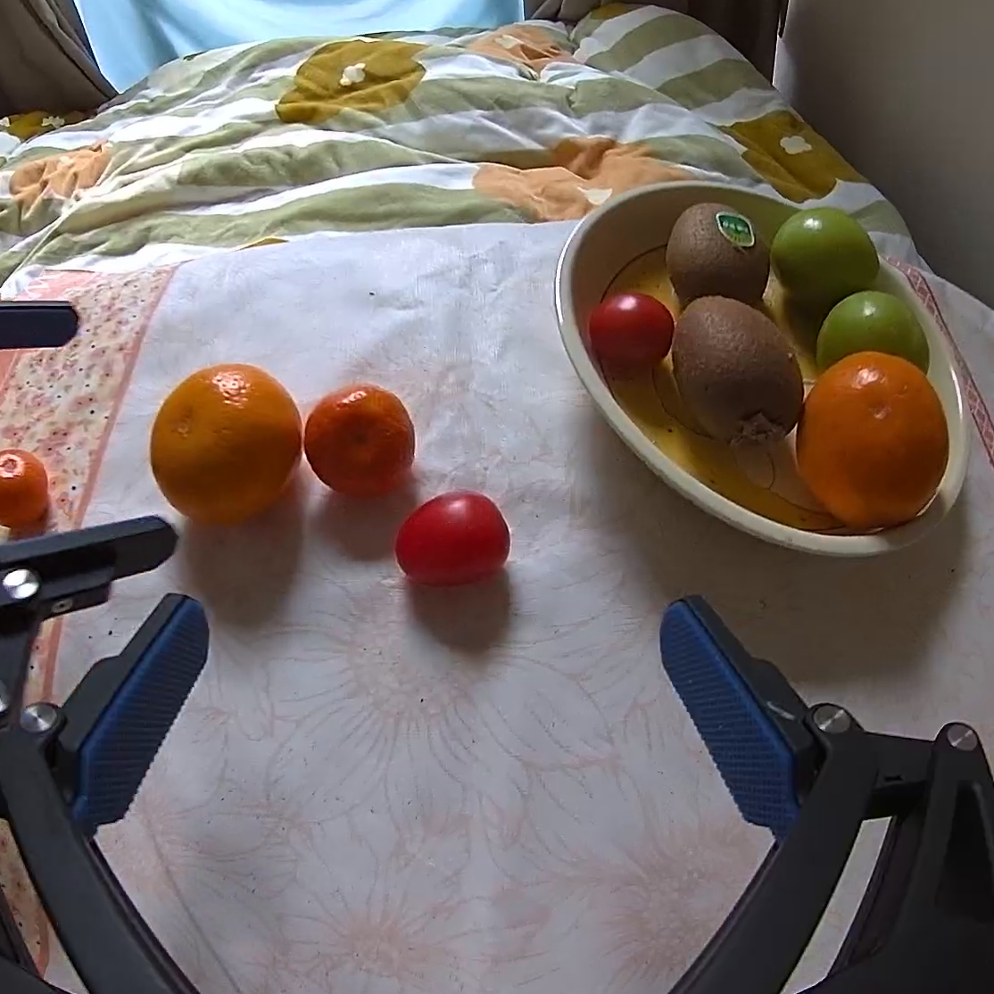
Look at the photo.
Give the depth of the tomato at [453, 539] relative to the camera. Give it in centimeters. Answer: 16.2 cm
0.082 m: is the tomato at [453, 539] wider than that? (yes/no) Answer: no
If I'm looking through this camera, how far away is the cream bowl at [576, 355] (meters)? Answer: 0.180 m
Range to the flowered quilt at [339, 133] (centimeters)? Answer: 66.5 cm
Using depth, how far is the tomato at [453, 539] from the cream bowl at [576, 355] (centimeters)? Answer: 7.5 cm
